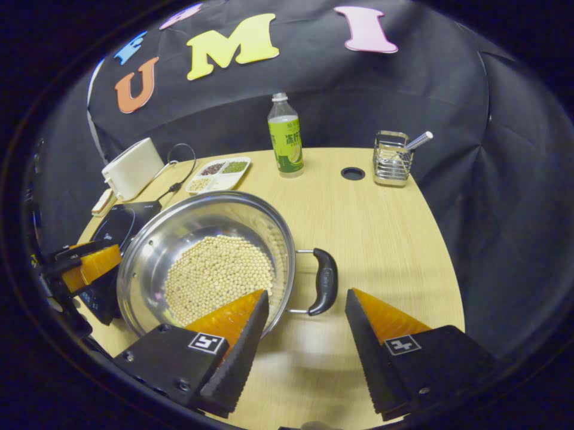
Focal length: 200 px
<question>Of the spot at pixel x=183, y=260 and the spot at pixel x=182, y=168, which has the smaller depth? Use a full sentence.</question>
<answer>When the spot at pixel x=183, y=260 and the spot at pixel x=182, y=168 are compared by distance to the camera, the closer is the spot at pixel x=183, y=260.</answer>
<question>How far from the spot at pixel x=263, y=235 is the spot at pixel x=249, y=350? Use a full sentence.</question>
<answer>The spot at pixel x=263, y=235 lies at a distance from the spot at pixel x=249, y=350 of about 19 centimetres.</answer>
<question>So is the spot at pixel x=271, y=260 further from the camera than 40 centimetres, would you say?</question>
<answer>No.</answer>
<question>Depth estimate for the spot at pixel x=249, y=350, please. Use a full sentence.</question>
<answer>The range from the camera to the spot at pixel x=249, y=350 is 8 centimetres.</answer>
<question>Farther one, the spot at pixel x=290, y=347 or the spot at pixel x=263, y=235? Use a full sentence.</question>
<answer>Seen from the camera, of the spot at pixel x=290, y=347 and the spot at pixel x=263, y=235 the further one is the spot at pixel x=263, y=235.</answer>
<question>How far does the spot at pixel x=265, y=249 lie from the point of view of this shot? Use a full sentence.</question>
<answer>As far as I can tell, the spot at pixel x=265, y=249 is 26 centimetres from the camera.</answer>
<question>Report the point-to-point distance between the spot at pixel x=265, y=249 and the spot at pixel x=183, y=260. Use a full sentence.</question>
<answer>The distance of the spot at pixel x=265, y=249 from the spot at pixel x=183, y=260 is about 14 centimetres.</answer>
<question>Not the pixel distance, the real one: how far is the spot at pixel x=290, y=347 from the spot at pixel x=182, y=168? Use a full sentence.</question>
<answer>From the spot at pixel x=290, y=347 to the spot at pixel x=182, y=168 it is 66 centimetres.</answer>
